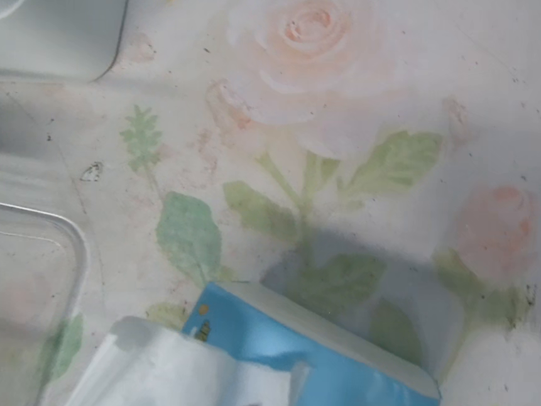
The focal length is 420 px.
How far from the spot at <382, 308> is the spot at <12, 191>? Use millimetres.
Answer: around 213 millimetres
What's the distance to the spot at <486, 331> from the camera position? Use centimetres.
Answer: around 19.3 centimetres
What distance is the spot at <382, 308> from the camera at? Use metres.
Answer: around 0.211 metres
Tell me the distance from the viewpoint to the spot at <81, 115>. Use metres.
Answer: around 0.282 metres
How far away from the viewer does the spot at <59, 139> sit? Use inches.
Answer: around 11.1 inches
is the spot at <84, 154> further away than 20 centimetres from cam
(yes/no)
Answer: yes
